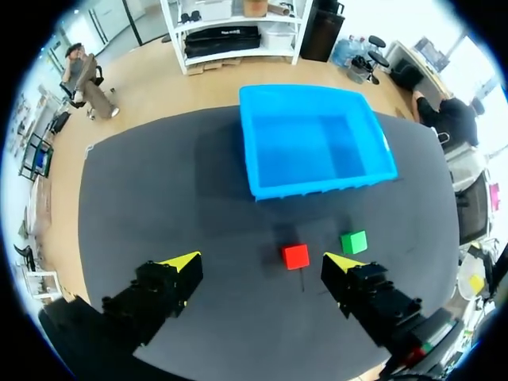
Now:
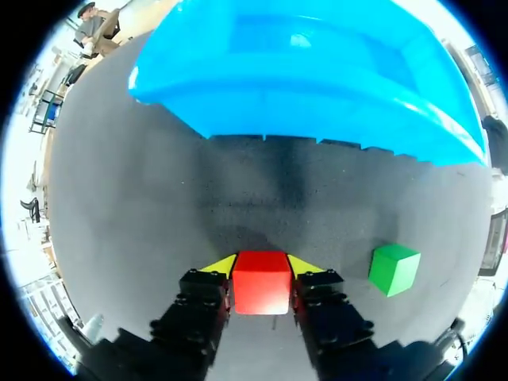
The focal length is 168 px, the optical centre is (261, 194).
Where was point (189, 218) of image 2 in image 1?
[253, 238]
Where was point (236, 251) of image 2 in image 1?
[277, 248]
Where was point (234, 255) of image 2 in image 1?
[277, 250]
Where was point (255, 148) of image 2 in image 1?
[277, 202]
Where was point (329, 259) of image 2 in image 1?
[318, 244]
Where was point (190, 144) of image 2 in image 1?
[247, 204]
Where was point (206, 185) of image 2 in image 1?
[259, 222]
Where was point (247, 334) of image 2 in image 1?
[289, 298]
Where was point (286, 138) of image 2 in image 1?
[289, 196]
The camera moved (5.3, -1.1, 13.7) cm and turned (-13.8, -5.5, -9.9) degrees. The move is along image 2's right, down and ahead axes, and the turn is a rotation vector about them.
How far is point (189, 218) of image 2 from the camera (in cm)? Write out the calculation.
Match in image 1: (253, 238)
Lens distortion: too large to triangulate
Depth by eye ≈ 10.3 cm
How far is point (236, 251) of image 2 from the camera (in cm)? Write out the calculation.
Match in image 1: (277, 248)
Lens distortion: small
Without the rotation = (277, 248) rotated by (13.8, 5.5, 9.9) degrees = (286, 210)
Disparity in x = 286 - 236 = 50 px
Pixels from centre = 286 - 261 = 25 px
Depth = (focal length · move right - pixels from centre · move ahead) / disparity = (168 · 5.3 - 25 · 13.7) / 50 = (890.4 - 342.5) / 50 = 547.9 / 50 = 11.0 cm
